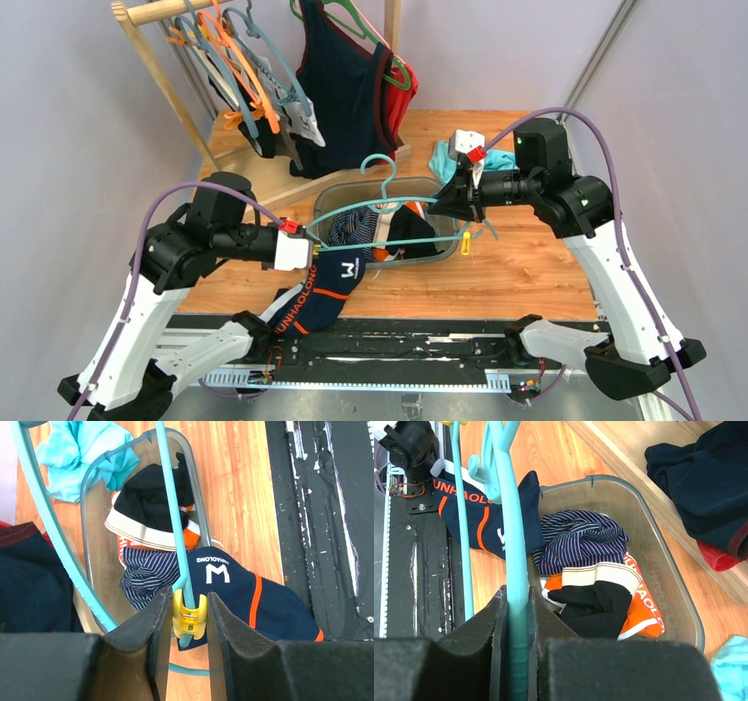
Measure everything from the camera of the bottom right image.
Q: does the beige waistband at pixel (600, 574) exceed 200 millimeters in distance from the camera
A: yes
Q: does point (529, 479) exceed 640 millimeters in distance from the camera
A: no
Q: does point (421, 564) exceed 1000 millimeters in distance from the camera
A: no
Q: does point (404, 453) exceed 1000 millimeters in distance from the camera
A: no
